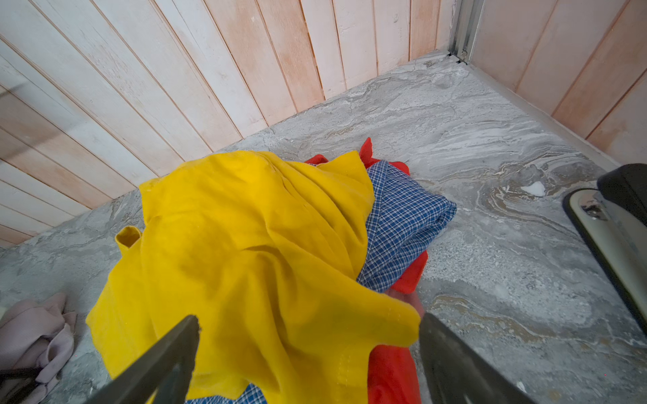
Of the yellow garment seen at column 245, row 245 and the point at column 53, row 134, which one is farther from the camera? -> the point at column 53, row 134
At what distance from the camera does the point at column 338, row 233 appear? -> ~162 mm
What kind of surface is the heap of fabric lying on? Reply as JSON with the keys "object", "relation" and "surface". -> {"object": "heap of fabric", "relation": "on", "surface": "grey marble-patterned surface"}
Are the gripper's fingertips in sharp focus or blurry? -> blurry
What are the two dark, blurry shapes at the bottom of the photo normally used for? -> gripping and picking things up
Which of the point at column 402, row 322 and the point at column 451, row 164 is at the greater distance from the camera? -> the point at column 451, row 164
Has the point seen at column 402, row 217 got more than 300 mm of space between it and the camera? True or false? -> false
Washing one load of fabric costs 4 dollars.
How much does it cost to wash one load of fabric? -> Washing one load of fabric costs 4 dollars.
